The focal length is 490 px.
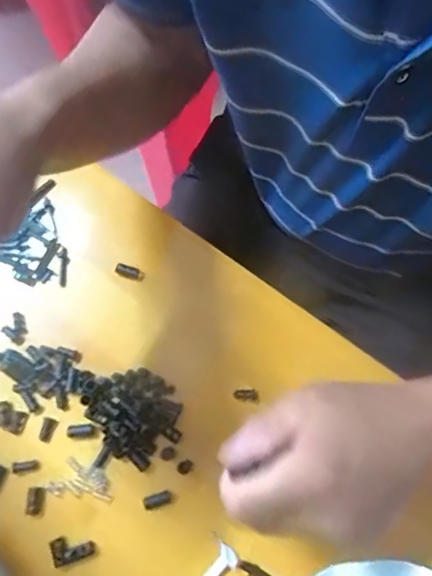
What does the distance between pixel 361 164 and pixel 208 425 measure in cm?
22.0

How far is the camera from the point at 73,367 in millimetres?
385

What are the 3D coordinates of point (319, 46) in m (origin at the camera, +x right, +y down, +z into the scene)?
(0.055, -0.128, 0.253)

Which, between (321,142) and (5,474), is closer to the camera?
(321,142)

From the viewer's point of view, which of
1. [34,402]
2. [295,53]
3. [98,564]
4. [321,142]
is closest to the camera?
[295,53]

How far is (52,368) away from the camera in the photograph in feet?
1.27

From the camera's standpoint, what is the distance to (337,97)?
0.27 m

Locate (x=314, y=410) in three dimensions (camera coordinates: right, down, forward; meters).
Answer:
(0.055, 0.068, 0.277)

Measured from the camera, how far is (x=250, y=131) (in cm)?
35.1

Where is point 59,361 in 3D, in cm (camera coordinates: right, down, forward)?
(-12.1, 5.7, 38.8)

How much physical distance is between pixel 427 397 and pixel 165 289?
0.22 meters

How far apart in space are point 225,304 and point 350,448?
18.1cm

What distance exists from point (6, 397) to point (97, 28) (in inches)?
11.30

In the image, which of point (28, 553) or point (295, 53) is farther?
point (28, 553)

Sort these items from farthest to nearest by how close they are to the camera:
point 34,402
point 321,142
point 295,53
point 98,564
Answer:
point 34,402 > point 98,564 > point 321,142 > point 295,53

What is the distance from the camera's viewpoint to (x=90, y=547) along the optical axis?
0.35m

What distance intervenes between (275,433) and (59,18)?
0.96 metres

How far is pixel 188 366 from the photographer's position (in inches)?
15.67

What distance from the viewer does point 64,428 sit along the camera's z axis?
376 millimetres

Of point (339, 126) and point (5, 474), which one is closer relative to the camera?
point (339, 126)

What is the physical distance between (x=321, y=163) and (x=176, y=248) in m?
0.15

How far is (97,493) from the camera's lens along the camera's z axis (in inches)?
14.25

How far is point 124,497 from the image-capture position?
14.17 inches
